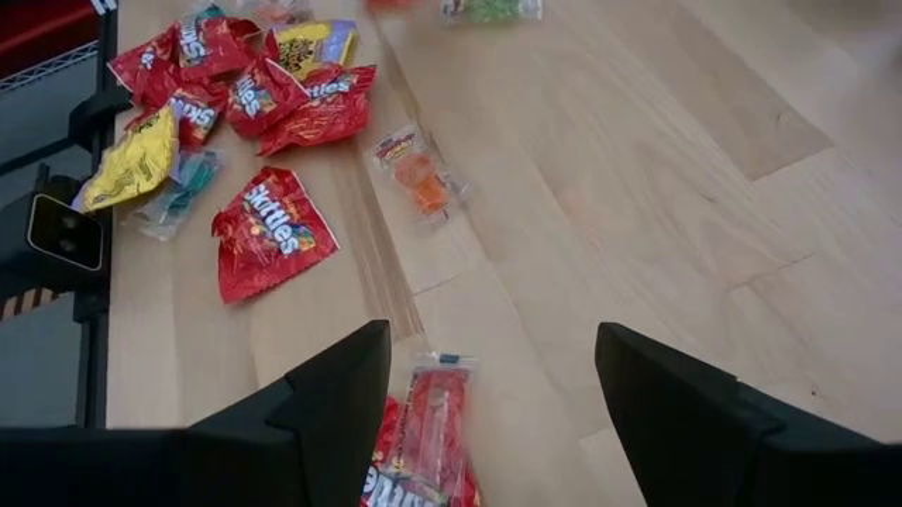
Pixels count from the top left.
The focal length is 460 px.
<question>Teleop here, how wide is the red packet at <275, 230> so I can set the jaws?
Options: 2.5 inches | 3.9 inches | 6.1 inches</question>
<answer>2.5 inches</answer>
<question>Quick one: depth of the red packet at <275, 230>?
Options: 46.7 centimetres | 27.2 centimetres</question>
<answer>27.2 centimetres</answer>
